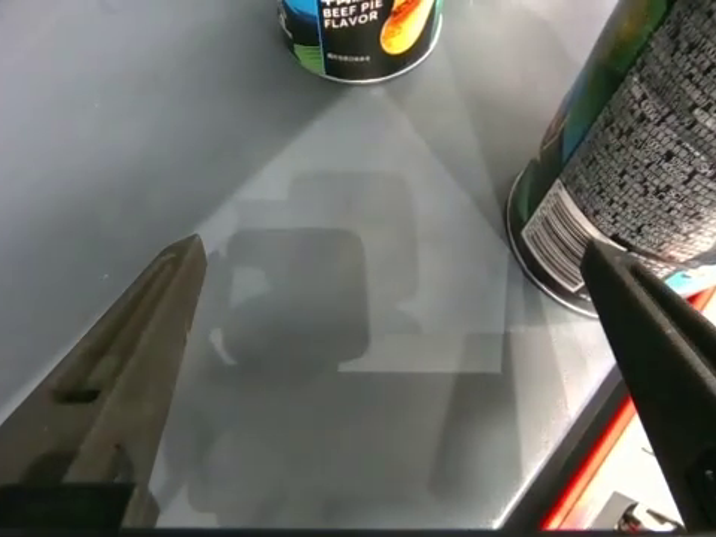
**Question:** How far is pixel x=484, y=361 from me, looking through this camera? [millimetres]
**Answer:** Depth: 158 millimetres.

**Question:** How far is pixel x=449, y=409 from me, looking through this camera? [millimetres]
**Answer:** Depth: 152 millimetres.

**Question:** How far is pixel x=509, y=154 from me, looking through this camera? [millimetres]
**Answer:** Depth: 184 millimetres.

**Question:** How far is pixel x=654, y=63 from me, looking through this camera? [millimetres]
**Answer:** Depth: 86 millimetres.

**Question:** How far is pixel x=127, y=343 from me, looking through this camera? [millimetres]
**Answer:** Depth: 84 millimetres.

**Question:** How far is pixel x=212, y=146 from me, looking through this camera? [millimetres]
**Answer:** Depth: 186 millimetres.

